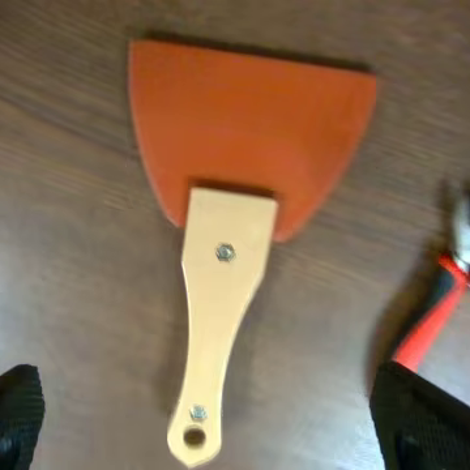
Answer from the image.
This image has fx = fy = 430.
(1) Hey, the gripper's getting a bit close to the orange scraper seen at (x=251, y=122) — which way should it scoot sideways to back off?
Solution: left
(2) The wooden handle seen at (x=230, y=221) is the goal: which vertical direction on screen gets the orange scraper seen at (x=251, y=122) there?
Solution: down
